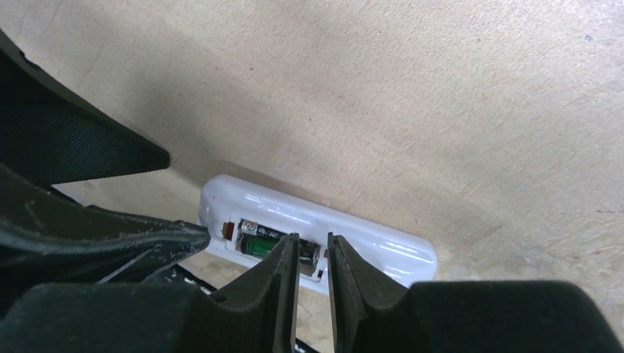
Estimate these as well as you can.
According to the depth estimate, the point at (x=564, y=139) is 14 cm from the camera.
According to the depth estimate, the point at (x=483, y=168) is 16 cm from the camera.
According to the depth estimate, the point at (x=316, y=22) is 15 cm from the camera.
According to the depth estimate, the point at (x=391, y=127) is 16 cm from the camera.
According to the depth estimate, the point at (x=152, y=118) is 19 cm from the camera.
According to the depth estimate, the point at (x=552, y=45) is 13 cm from the camera.
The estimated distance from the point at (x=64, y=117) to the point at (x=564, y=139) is 22 cm.
